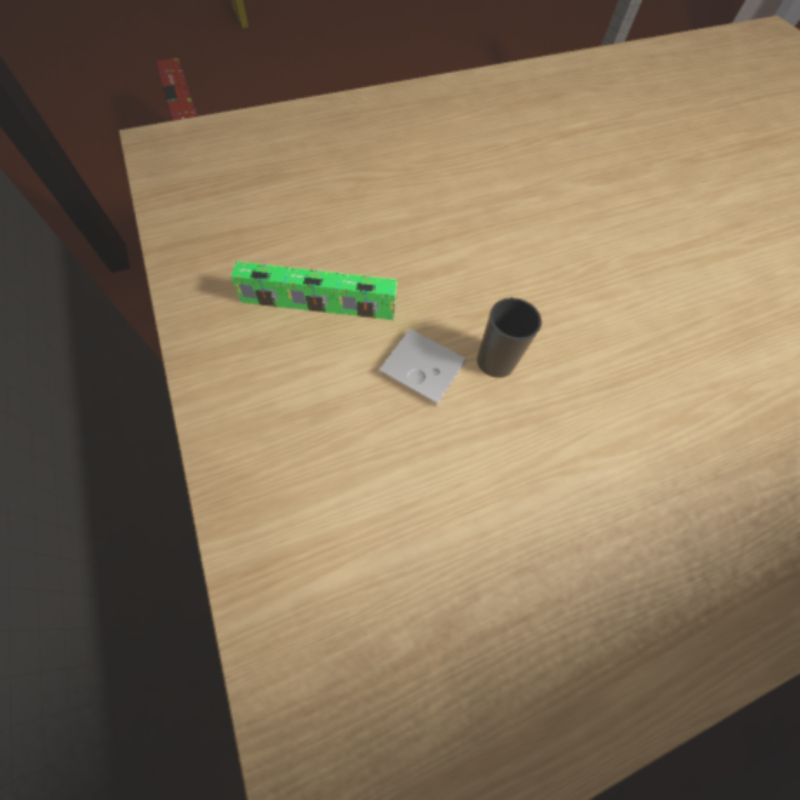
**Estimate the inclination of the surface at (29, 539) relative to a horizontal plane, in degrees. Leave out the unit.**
90

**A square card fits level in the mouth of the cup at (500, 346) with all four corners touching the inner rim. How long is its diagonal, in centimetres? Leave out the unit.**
5.3

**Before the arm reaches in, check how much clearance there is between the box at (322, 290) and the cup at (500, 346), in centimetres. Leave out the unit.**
12.0

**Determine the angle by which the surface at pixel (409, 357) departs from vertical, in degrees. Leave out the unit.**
90

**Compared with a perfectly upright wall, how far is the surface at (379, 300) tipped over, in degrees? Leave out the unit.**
1

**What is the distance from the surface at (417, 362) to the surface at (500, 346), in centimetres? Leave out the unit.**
10.8

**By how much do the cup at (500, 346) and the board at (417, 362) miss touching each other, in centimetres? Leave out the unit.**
1.6

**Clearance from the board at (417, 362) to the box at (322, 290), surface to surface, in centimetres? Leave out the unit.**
3.0

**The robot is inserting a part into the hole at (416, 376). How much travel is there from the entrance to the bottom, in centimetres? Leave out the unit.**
0.6

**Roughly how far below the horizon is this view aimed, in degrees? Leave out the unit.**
63

